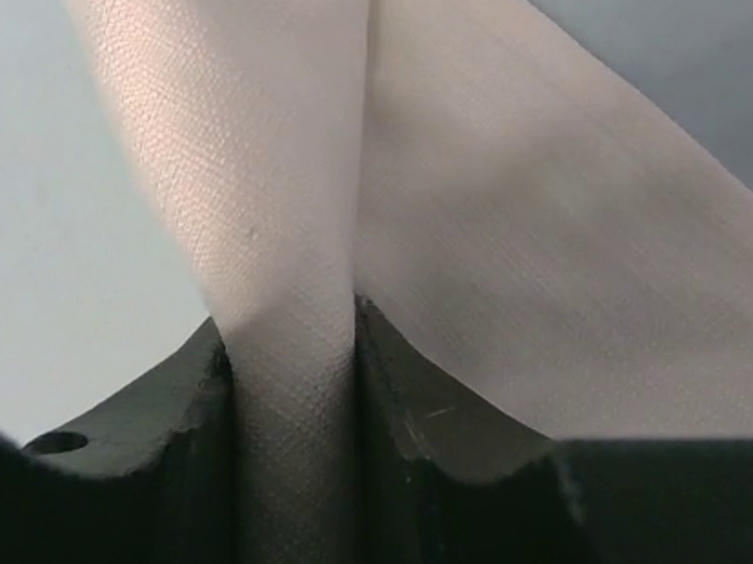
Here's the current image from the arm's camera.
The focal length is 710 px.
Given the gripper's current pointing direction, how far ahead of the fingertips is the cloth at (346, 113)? 16 mm or so.
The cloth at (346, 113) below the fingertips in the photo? No.
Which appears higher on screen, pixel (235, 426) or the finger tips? The finger tips are higher in the shot.
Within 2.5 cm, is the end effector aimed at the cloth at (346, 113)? No.
